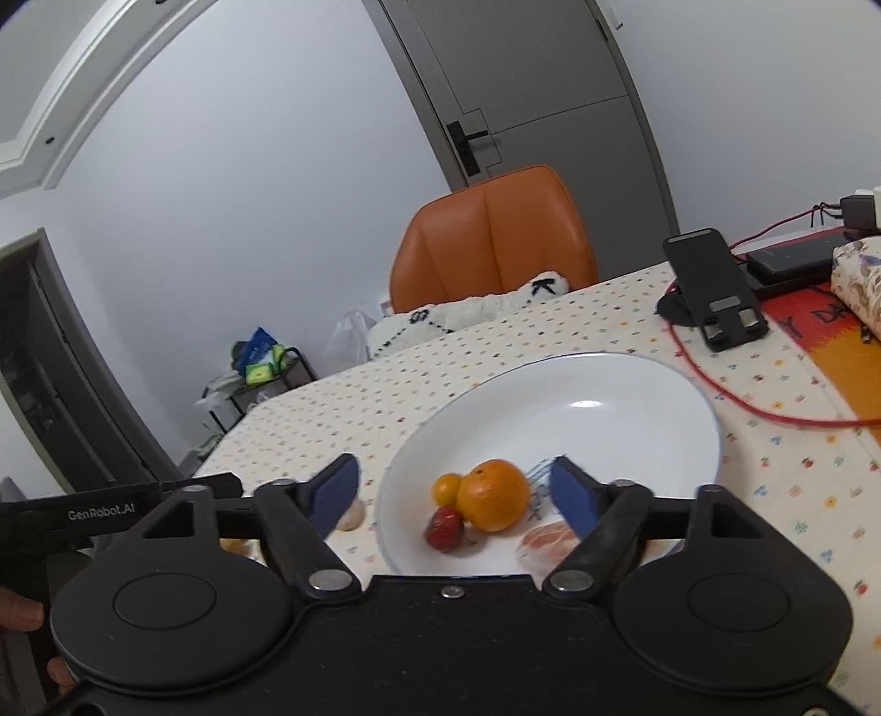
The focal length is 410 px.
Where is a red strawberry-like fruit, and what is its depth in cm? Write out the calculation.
Position in the image: (444, 529)
Opposite edges: (429, 522), (463, 539)
Size in the image = √((463 - 429)² + (539 - 522)²) = 38 px
True size ≈ 2.1 cm
Distance = focal length · true size / size in the image = 410 · 2.1 / 38 = 22.7 cm
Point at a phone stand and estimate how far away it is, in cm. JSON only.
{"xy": [711, 287], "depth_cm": 29.7}
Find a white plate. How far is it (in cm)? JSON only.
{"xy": [634, 397], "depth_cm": 25.2}
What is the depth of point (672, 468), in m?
0.197
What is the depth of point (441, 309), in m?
0.812
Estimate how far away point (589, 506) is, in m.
0.096
